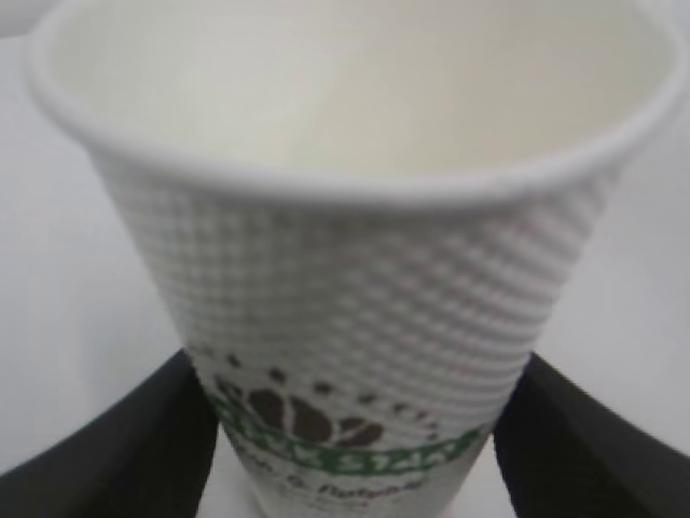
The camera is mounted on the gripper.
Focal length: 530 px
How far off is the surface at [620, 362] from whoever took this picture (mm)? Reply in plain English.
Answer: The surface at [620, 362] has a depth from the camera of 183 mm.
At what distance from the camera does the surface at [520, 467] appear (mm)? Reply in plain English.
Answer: The surface at [520, 467] lies at roughly 102 mm from the camera.
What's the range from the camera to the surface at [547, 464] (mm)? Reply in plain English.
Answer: The range from the camera to the surface at [547, 464] is 90 mm.
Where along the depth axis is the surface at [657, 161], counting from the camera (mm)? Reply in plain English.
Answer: The z-distance from the camera to the surface at [657, 161] is 264 mm.
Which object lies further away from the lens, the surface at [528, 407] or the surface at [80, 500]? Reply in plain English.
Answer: Measured from the camera, the farther of the surface at [528, 407] and the surface at [80, 500] is the surface at [528, 407].
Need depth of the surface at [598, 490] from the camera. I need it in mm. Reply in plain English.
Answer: The camera is separated from the surface at [598, 490] by 72 mm.
